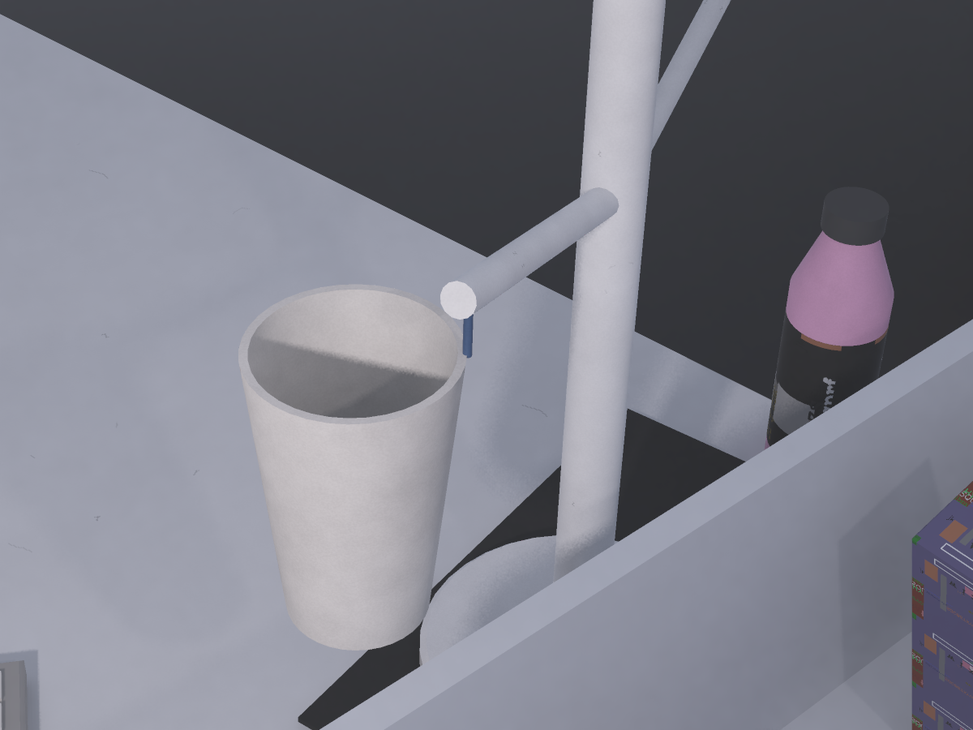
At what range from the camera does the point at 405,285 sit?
1119 mm

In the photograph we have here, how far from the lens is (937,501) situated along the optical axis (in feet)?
2.79

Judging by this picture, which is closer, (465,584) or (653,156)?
(465,584)

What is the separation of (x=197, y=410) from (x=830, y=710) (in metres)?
0.37

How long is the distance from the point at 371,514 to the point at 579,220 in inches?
5.27

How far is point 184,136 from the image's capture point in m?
1.24

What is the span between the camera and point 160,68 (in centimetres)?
270.2

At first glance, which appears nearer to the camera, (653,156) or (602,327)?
(602,327)

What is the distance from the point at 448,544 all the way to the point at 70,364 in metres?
0.25

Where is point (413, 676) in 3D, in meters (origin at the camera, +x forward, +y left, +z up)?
(0.649, 0.025, -0.104)

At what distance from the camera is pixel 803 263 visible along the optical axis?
36.48 inches

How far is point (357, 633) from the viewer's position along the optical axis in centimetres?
67.0

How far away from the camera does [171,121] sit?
1.25m

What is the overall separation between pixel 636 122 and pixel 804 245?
1741mm

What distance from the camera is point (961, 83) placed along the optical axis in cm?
273.2

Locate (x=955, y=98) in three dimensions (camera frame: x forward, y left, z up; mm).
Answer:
(2700, -652, 371)

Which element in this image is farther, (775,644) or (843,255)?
(843,255)

